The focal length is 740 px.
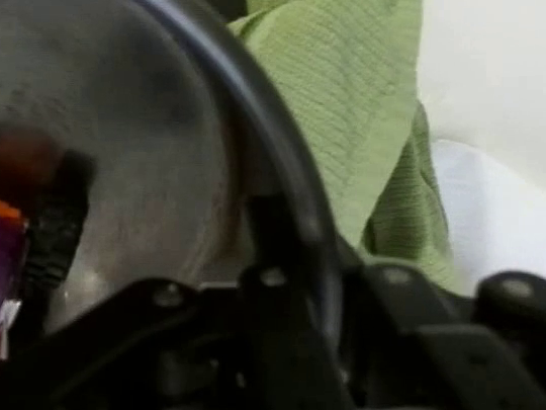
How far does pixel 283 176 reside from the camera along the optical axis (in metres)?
0.138

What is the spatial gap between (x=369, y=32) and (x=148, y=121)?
67mm

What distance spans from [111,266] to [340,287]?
0.317 ft

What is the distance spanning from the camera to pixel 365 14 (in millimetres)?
210

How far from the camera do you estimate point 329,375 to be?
9.8 centimetres

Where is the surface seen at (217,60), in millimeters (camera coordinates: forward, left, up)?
(126, 9, 25)

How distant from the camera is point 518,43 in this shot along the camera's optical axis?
517 millimetres

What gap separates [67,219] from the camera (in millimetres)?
194

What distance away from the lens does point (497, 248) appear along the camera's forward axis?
0.560 metres

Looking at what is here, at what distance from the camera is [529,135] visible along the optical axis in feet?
1.788

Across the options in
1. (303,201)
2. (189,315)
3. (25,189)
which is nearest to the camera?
(189,315)

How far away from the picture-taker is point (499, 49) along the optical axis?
517 millimetres

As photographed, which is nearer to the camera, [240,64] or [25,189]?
[240,64]

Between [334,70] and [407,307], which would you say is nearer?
[407,307]

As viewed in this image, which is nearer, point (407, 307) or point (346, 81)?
point (407, 307)

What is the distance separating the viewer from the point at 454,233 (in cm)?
55.0

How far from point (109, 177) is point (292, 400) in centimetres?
12.4

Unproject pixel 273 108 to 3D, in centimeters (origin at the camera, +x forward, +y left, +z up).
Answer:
(13.1, 0.0, 1.7)

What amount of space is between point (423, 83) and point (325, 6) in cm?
32.9

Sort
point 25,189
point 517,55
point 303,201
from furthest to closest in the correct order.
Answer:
point 517,55 → point 25,189 → point 303,201

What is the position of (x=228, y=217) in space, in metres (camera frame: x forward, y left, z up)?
(0.201, 0.012, -0.003)

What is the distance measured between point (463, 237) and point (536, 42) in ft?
0.459
